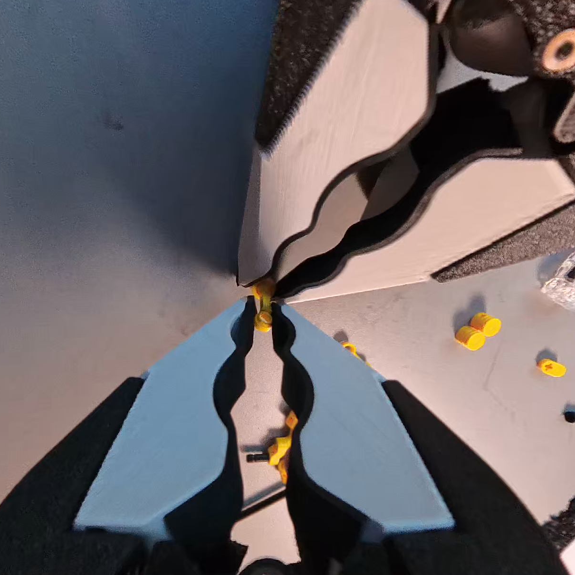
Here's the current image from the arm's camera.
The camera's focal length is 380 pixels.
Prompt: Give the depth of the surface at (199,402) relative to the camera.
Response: 8.4 centimetres

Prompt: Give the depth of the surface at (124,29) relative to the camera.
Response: 12.8 centimetres

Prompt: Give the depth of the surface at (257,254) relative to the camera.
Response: 13.1 centimetres

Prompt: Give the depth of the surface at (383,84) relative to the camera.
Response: 8.8 centimetres

